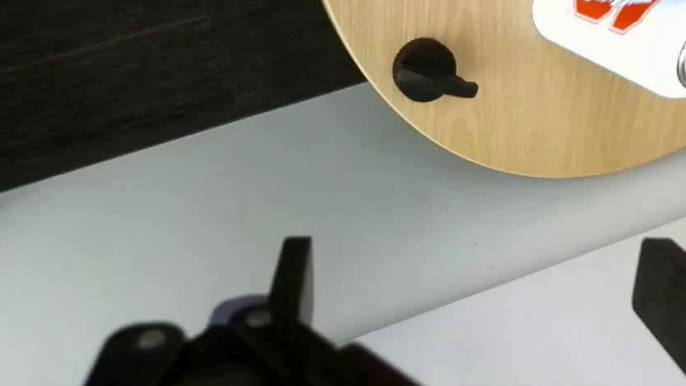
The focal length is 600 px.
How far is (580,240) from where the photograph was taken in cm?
73.3

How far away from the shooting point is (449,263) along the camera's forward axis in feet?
2.459

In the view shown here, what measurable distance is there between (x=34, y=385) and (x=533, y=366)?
1.857 ft

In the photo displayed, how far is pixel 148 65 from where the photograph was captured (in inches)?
49.87

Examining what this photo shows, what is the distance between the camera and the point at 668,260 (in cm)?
14.2

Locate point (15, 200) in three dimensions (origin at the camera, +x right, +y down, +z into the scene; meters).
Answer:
(-0.622, 0.015, 1.162)

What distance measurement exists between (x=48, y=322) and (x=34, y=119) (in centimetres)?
60.0

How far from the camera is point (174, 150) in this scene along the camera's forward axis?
3.973ft

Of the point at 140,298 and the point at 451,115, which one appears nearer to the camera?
the point at 451,115

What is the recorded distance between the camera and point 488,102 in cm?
71.1

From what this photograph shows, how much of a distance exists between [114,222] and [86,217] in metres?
0.068

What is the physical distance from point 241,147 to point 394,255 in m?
0.485

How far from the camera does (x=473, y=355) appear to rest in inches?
23.76

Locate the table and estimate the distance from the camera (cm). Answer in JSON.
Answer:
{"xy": [535, 150], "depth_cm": 75.9}

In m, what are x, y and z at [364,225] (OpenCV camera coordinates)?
(0.031, 0.046, 0.856)

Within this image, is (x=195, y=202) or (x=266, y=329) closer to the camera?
(x=266, y=329)

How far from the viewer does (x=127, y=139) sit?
1.323m

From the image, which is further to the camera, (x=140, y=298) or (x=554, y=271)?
(x=140, y=298)
